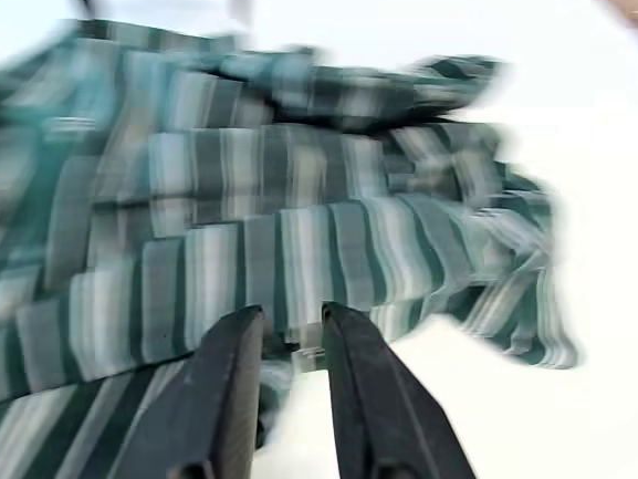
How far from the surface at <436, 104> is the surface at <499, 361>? 149mm
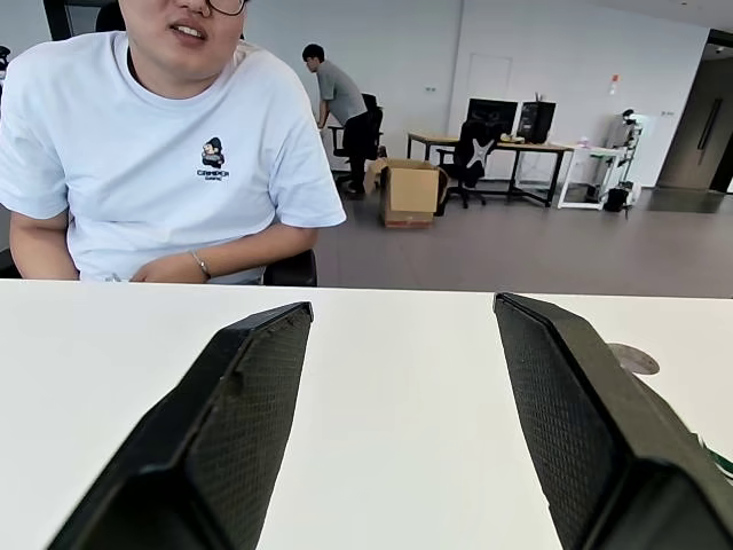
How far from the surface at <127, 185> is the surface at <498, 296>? 720mm
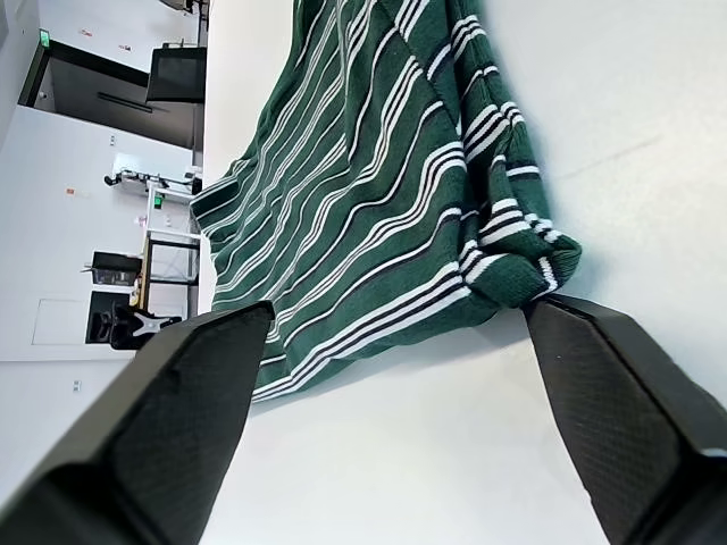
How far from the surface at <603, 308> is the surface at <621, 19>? 81mm
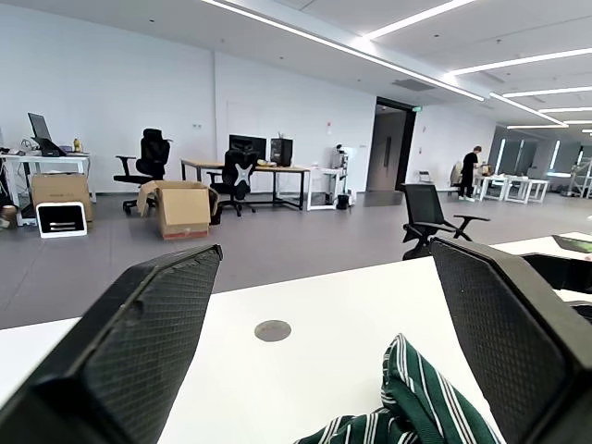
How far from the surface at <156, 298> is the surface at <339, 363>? 355mm
